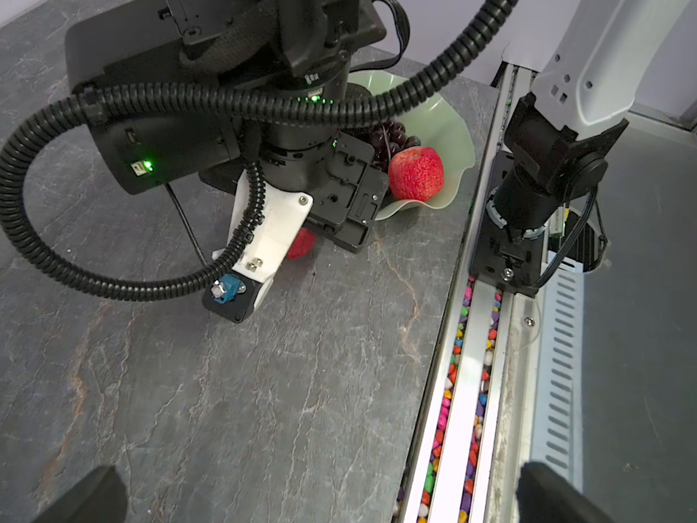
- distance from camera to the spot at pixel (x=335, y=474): 31cm
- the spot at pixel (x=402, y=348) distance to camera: 38cm
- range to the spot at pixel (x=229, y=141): 18cm
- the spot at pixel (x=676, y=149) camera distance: 61cm
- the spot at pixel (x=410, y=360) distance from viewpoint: 37cm
